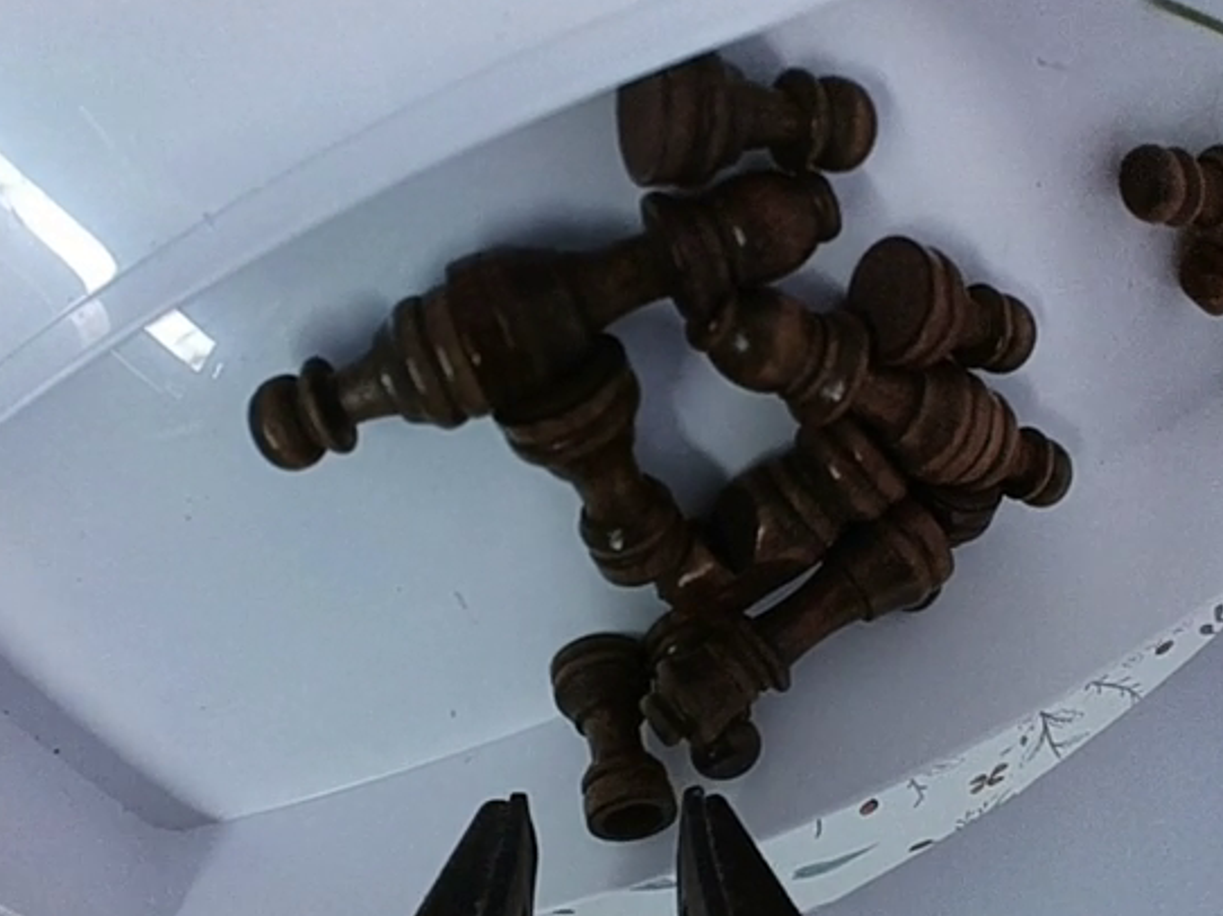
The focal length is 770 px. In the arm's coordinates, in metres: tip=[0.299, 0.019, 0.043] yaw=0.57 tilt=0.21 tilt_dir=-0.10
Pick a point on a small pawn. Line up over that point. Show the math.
Small pawn: at (691, 113)
Spot straight below the gripper: (583, 734)
Error right in the picture ≈ 0.015 m
Error up in the picture ≈ 0.082 m
Picture right, in the arm's axes = (cos(yaw), sin(yaw)) = (cos(0.57), sin(0.57)) = (0.842, 0.540)
Picture up, in the arm's axes = (-sin(yaw), cos(yaw)) = (-0.540, 0.842)
Move = error right × picture right + error up × picture up = 0.015 × (0.842, 0.540) + 0.082 × (-0.540, 0.842) = (-0.032, 0.077) m
Target = tip + move = (0.299, 0.019) + (-0.032, 0.077) = (0.267, 0.096) m
Distance to move = √((-0.032)² + 0.077²) = 0.083 m
Lined up before the move (within 0.02 m)? 0.083 ≥ 0.02, so no
